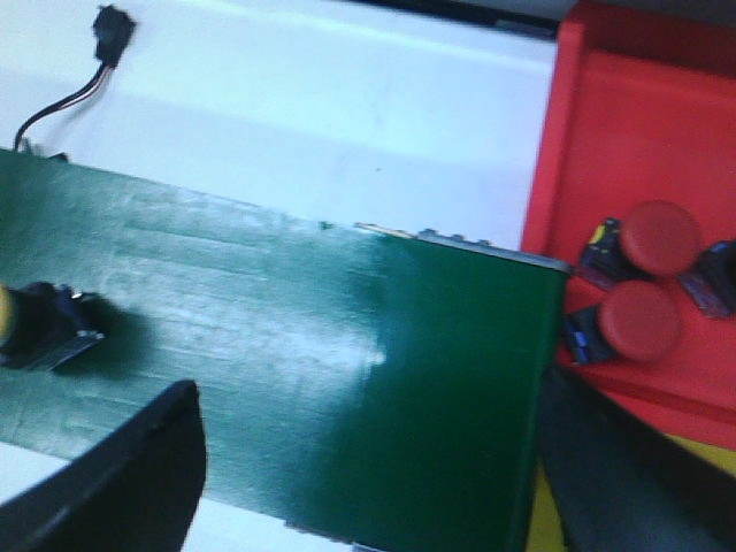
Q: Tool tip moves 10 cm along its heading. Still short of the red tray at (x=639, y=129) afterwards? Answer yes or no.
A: yes
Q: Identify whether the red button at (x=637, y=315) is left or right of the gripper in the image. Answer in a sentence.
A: I'm going with right.
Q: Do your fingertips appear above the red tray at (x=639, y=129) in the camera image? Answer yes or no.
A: No.
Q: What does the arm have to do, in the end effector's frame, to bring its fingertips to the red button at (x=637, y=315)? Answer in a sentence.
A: It's 12.4 cm right, 4.7 cm down and 14.5 cm forward.
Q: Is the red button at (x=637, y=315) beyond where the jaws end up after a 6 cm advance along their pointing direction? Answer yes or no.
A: yes
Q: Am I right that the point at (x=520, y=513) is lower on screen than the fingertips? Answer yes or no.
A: Yes.
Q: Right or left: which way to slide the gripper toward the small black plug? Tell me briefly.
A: Left for the small black plug.
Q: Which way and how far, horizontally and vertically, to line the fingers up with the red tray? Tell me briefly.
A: Just 17.3 cm right and 2.2 cm up.
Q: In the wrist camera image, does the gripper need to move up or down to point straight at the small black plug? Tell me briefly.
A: In the picture, up.
